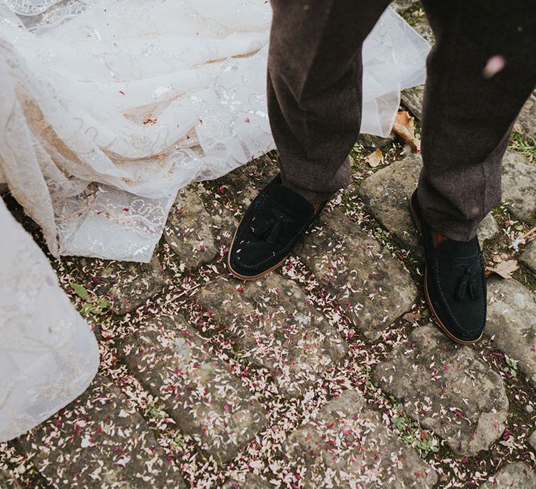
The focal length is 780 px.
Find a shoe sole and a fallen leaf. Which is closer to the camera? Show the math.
Shoe sole: pixel (426, 291), depth ≈ 119.7 cm
Fallen leaf: pixel (407, 130), depth ≈ 137.2 cm
Comparison: 119.7 < 137.2
Closer: shoe sole
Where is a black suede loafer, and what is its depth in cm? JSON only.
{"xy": [453, 281], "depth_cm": 117.5}
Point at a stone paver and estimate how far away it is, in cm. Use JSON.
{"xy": [100, 444], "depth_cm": 102.8}
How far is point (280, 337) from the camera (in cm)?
113.6
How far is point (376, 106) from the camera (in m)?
1.33
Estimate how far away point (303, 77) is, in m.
0.94
